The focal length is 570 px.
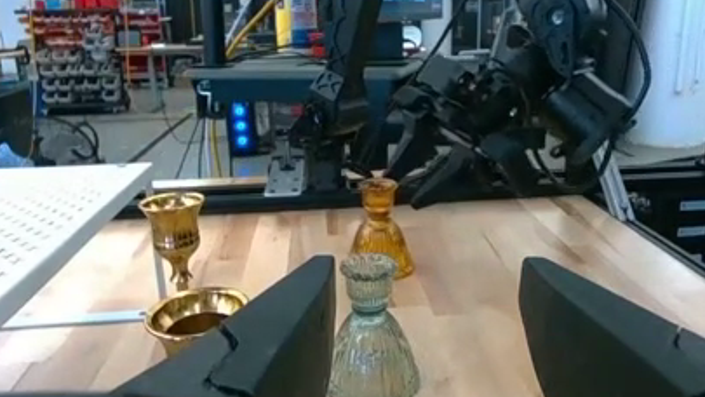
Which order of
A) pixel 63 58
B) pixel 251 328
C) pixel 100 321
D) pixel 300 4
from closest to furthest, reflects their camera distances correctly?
1. pixel 251 328
2. pixel 100 321
3. pixel 300 4
4. pixel 63 58

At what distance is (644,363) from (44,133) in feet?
12.266

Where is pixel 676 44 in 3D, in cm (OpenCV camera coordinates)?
(174.3, -82.8, 291.0)

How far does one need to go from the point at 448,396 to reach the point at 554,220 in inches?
14.07

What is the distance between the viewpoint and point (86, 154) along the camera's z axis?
3.338 m

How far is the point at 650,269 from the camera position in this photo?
568 mm

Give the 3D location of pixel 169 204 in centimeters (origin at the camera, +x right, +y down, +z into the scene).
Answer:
(-11.3, 0.4, 35.5)

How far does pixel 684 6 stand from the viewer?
2816mm

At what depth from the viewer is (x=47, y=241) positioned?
1.059 ft

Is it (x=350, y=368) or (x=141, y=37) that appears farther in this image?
(x=141, y=37)

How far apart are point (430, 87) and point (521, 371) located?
11.19 inches

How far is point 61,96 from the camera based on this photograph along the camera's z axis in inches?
144.37

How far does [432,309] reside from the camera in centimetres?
51.5

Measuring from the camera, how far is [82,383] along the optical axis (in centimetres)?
42.0

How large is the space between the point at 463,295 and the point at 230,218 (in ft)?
1.071

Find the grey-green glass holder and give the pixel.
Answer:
(373, 342)

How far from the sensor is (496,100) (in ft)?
1.686

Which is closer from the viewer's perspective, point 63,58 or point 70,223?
point 70,223
